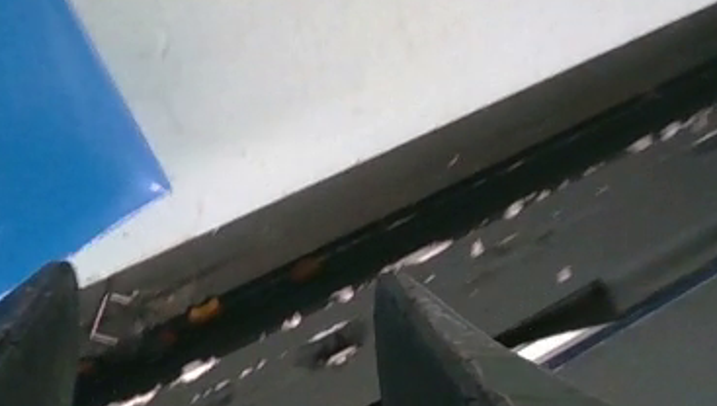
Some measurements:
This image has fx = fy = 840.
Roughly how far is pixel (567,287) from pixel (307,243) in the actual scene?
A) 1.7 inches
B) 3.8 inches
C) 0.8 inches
B) 3.8 inches
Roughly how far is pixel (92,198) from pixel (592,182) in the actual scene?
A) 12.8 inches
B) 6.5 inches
B) 6.5 inches
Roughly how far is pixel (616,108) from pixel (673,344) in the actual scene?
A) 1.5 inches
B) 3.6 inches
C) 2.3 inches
B) 3.6 inches
